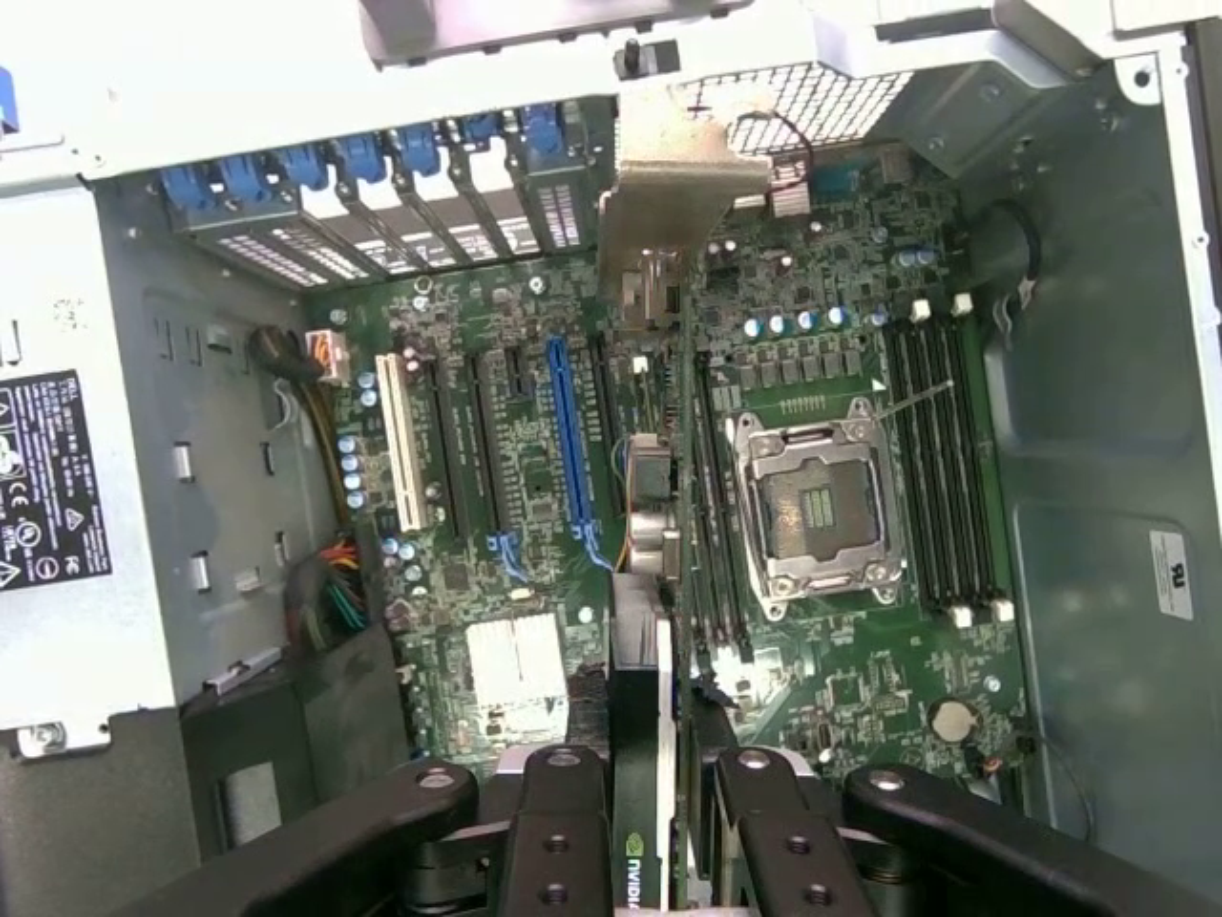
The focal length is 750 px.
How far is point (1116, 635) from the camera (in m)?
0.29
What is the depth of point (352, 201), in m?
0.27
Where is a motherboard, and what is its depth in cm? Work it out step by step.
Pixel: (854, 639)
Endpoints: (368, 567), (992, 448)
Size in pixels = sqrt((992 - 368)^2 + (567 - 448)^2) = 635 px
Physical size ≈ 31.2 cm
Depth = focal length * physical size / size in pixels = 750 * 31.2 / 635 = 36.9 cm
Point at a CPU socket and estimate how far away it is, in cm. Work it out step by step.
Pixel: (816, 488)
Endpoints: (805, 425), (831, 593)
Size in pixels = sqrt((831 - 805)^2 + (593 - 425)^2) = 170 px
Physical size ≈ 8.3 cm
Depth = focal length * physical size / size in pixels = 750 * 8.3 / 170 = 36.6 cm
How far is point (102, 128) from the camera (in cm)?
22.5
